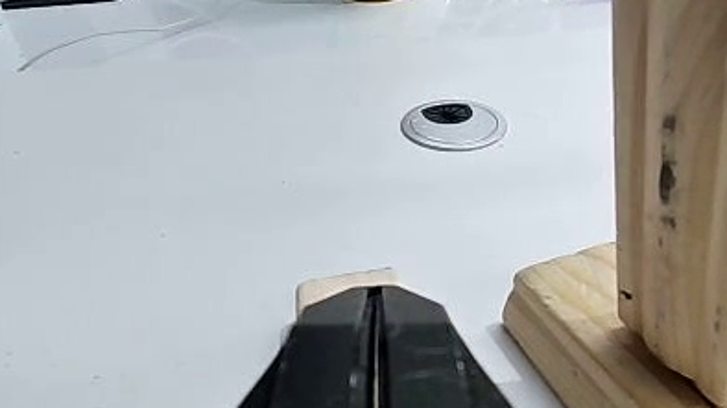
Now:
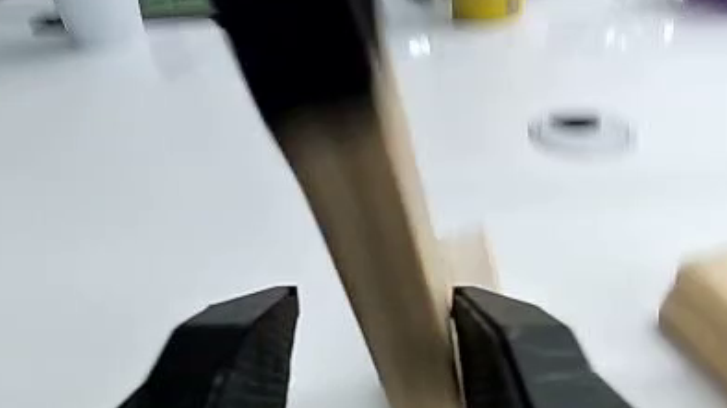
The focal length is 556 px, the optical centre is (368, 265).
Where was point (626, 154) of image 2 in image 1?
[496, 147]
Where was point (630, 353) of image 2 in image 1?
hidden
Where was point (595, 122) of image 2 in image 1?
[467, 112]
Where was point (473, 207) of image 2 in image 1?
[340, 215]
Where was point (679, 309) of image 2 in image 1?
[517, 315]
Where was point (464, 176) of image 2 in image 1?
[335, 180]
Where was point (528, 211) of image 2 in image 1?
[395, 216]
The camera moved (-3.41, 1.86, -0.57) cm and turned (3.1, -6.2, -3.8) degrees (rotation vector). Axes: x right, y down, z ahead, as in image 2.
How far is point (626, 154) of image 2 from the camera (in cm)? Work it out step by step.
Match in image 1: (496, 147)
Lens distortion: small
Corrected for the turn = (496, 147) rotated by (-3.1, 6.2, 3.8) degrees = (566, 186)
Disparity in x = 566 - 626 = -60 px
Pixels from centre = 566 - 368 = 198 px
Depth = (focal length * move right - pixels from centre * move ahead) / disparity = (556 * (-3.41) - 198 * (-0.57)) / (-60) = (-1895.96 - (-112.86)) / (-60) = -1783.1 / (-60) = 29.7 cm
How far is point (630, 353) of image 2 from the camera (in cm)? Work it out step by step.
Match in image 1: hidden, so can't triangulate
Estimated depth ≈ 18.8 cm
